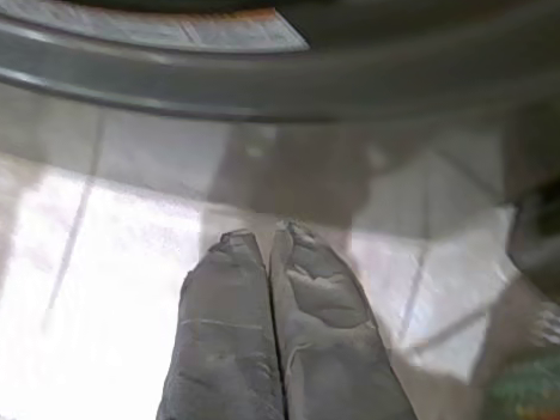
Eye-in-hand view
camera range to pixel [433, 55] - 37.5 cm
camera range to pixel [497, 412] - 67.6 cm
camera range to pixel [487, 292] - 74.7 cm
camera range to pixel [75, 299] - 72.0 cm
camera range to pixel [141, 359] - 71.3 cm
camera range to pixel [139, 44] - 44.7 cm
